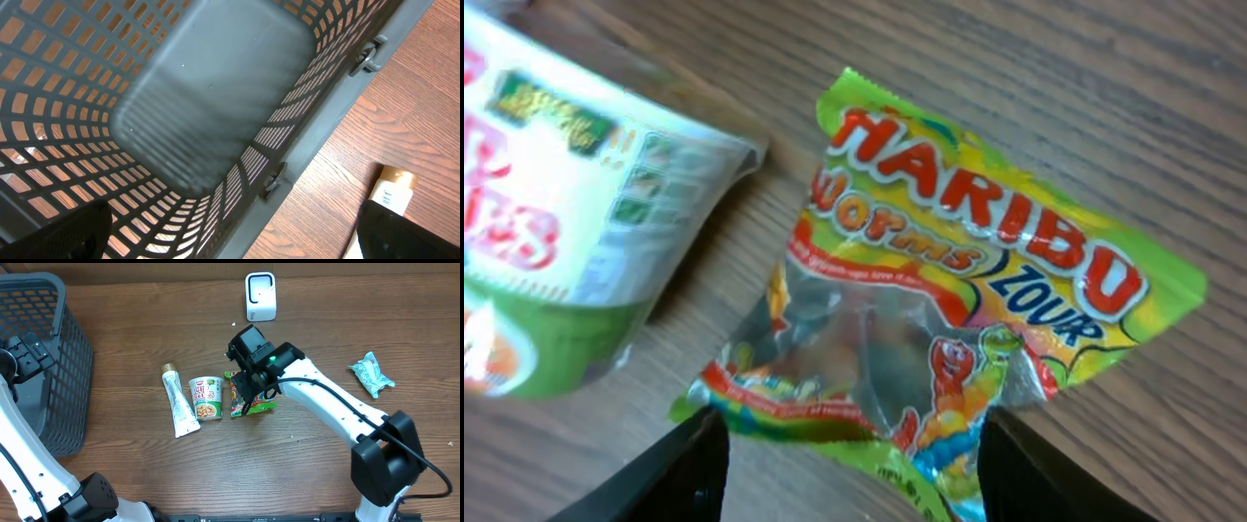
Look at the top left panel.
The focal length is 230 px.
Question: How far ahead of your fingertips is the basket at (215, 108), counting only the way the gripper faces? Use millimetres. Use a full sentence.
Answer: The approach depth from the fingertips to the basket at (215, 108) is about 315 millimetres.

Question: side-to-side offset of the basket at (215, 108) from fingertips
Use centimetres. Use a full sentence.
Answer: The sideways correction needed to align the end effector with the basket at (215, 108) is 2.7 centimetres to the left.

